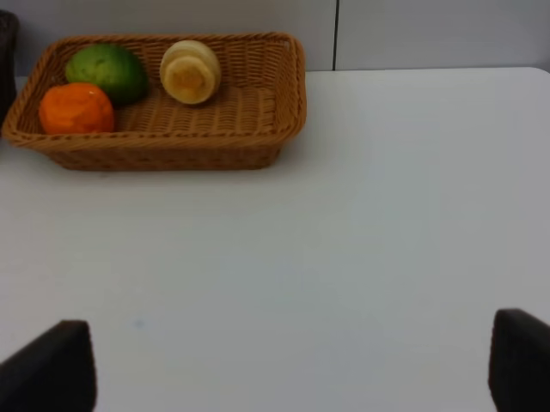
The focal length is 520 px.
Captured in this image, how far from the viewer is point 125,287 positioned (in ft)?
1.497

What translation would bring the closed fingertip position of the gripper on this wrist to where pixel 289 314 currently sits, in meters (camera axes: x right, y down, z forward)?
(0.008, 0.057, 0.313)

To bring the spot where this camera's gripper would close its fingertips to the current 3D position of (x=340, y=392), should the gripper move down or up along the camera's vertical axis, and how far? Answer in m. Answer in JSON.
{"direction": "down", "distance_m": 0.105}

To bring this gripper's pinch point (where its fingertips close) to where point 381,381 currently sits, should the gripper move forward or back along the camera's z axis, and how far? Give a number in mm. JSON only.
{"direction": "forward", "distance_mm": 271}

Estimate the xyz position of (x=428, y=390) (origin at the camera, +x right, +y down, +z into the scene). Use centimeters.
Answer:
(11.4, 13.3, 38.5)

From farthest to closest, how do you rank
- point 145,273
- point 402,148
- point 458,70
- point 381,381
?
point 458,70
point 402,148
point 145,273
point 381,381

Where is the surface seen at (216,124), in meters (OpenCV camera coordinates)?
(-0.066, -0.098, 0.598)

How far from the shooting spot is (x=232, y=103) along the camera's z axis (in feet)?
2.054

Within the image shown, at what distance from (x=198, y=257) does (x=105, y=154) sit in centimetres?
14.6

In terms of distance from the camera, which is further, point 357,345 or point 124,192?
point 124,192

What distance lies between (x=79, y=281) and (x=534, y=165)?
0.464 meters

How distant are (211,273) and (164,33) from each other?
0.343 meters

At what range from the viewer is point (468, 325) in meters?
0.419

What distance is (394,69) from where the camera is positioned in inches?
26.78

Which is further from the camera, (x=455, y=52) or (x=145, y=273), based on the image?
(x=455, y=52)

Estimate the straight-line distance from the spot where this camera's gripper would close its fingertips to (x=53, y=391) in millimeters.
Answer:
51

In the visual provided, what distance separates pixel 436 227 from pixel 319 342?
167 millimetres

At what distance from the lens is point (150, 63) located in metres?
0.635

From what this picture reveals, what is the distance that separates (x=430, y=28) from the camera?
0.642 m

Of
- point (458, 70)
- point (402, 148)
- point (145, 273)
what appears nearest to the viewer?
point (145, 273)

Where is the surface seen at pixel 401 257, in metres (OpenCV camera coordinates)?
(0.116, 0.044, 0.468)

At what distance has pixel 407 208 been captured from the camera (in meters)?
0.510

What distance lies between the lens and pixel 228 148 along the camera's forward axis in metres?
0.493

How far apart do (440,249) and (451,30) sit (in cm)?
31.5

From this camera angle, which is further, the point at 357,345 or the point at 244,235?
the point at 244,235

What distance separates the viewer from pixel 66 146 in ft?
1.625

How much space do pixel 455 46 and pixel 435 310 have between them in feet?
1.247
